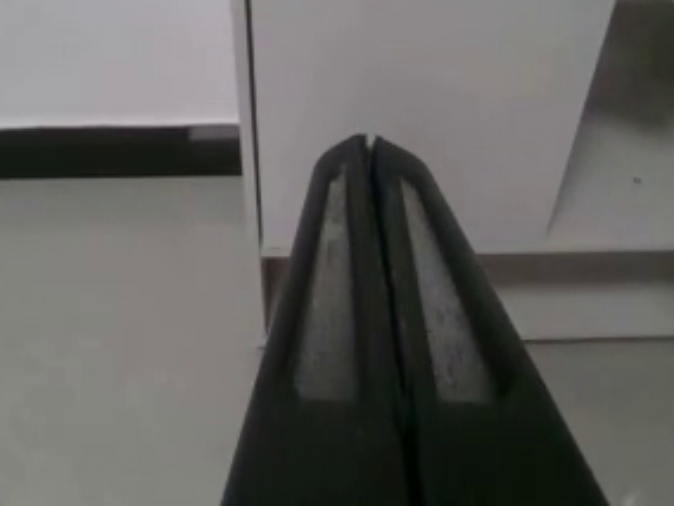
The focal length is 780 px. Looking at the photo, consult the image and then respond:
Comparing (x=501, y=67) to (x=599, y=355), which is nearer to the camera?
(x=501, y=67)

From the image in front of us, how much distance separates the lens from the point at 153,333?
31.43 inches

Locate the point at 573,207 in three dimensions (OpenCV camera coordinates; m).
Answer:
(0.218, -0.043, 0.738)

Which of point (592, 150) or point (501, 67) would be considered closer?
point (501, 67)

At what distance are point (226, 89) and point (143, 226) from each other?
0.183m

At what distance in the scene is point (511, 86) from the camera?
57.0 cm

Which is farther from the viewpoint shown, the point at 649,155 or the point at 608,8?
the point at 649,155

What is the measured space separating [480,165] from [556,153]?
60mm

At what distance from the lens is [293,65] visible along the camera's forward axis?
53.1cm

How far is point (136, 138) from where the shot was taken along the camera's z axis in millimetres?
905

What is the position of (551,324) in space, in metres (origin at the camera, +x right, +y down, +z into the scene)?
(0.215, 0.070, 0.806)

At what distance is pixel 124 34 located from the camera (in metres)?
0.816

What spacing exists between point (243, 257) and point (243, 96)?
350mm

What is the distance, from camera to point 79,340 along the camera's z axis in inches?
31.10

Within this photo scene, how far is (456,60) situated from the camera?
54.6 centimetres

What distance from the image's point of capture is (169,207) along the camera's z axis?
910 mm

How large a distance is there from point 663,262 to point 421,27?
46.5 centimetres

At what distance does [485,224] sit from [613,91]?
29.8cm

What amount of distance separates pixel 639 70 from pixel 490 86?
39.4cm

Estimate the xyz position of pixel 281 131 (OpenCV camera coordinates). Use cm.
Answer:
(-4.2, -9.0, 57.3)

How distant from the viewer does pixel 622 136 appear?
80.8cm
